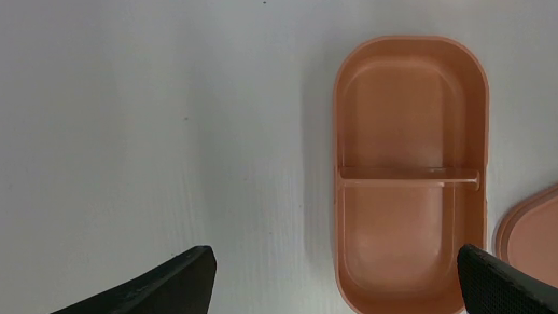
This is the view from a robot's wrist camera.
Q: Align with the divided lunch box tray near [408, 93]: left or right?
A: right
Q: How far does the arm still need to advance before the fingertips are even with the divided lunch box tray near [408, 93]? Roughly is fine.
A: about 18 centimetres
